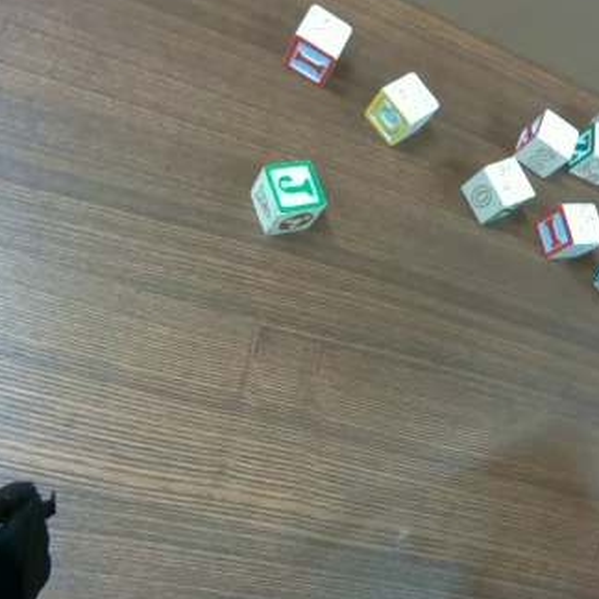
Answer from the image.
(1) Alignment to the red-faced cube at pixel column 322, row 36, two components please: lateral and vertical. Answer in inches. Format: JSON Use signs: + is right and up.
Solution: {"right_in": -0.5, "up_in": 2.3}
(2) How far is the green-faced cube at pixel column 289, row 189 from where the fingertips are? Answer in inches. Format: JSON
Solution: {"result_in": 10.0}
(3) What forward advance puts the fingertips level with the red-faced cube at pixel column 322, row 36? Answer in inches. Format: JSON
Solution: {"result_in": 13.2}
